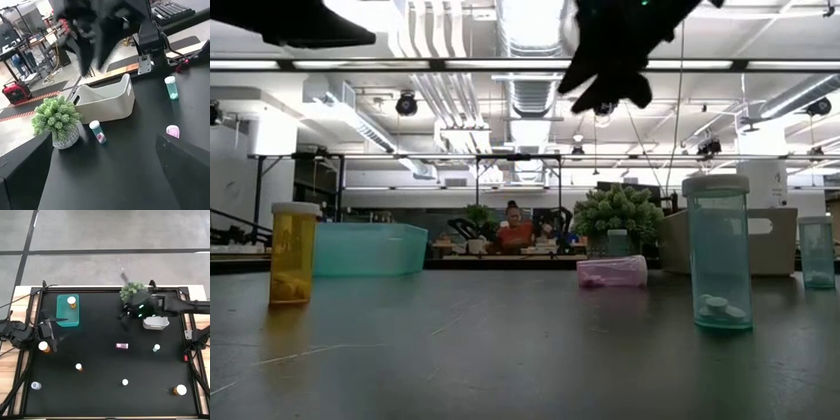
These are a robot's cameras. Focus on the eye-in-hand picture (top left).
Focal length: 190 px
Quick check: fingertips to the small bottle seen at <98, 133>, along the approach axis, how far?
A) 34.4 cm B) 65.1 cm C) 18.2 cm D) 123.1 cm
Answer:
A
